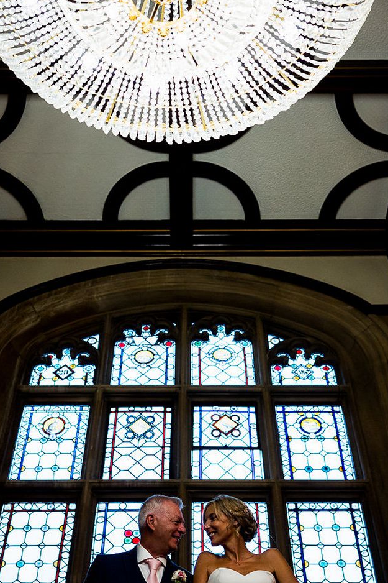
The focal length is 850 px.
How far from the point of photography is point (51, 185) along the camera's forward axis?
7.33 meters

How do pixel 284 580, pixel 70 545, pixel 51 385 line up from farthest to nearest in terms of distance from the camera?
pixel 51 385 > pixel 70 545 > pixel 284 580

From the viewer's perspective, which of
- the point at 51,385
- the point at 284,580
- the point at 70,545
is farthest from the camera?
the point at 51,385

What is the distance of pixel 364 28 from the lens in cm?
637

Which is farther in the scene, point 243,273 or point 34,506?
point 243,273

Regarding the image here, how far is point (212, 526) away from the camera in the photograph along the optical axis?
3672mm

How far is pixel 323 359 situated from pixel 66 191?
2.61 metres

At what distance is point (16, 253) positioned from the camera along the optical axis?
749 centimetres

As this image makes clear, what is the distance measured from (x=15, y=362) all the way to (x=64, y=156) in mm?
1773

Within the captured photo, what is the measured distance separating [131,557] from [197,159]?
164 inches

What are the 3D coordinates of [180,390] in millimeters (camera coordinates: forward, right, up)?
(6576, -105, -763)

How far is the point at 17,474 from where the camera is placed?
6087 millimetres

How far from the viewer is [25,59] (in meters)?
4.04

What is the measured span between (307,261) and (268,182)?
0.77m

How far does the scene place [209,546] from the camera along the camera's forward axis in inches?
221

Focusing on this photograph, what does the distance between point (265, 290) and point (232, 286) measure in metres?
0.29

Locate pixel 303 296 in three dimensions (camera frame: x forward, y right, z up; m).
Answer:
(7.16, 0.92, -0.04)

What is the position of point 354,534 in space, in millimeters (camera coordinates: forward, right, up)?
(5811, 1091, -1645)

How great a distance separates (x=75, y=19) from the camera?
3.84 meters

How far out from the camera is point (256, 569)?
11.6 ft

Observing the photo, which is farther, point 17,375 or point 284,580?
point 17,375

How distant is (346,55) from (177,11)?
8.53 feet

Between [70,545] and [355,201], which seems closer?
[70,545]
